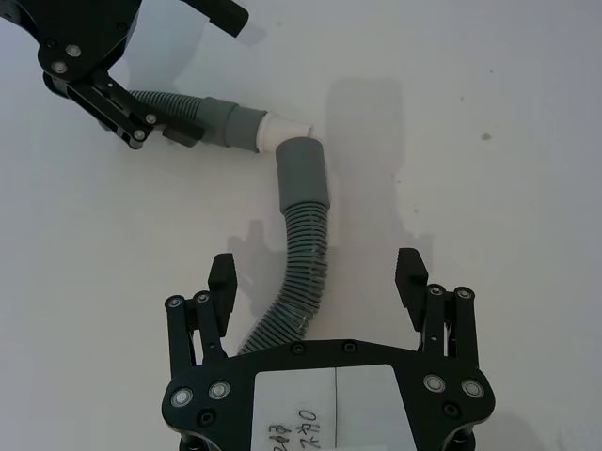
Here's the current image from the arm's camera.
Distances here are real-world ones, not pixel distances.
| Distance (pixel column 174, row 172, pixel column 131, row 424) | 5.2 inches |
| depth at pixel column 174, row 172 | 8.2 inches |
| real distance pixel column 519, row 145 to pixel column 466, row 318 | 4.0 inches |
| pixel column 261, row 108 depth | 8.3 inches |
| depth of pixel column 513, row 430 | 6.1 inches |
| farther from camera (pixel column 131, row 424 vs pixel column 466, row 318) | Pixel column 131, row 424 |
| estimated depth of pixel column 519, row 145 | 7.4 inches |
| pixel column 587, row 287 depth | 6.6 inches |
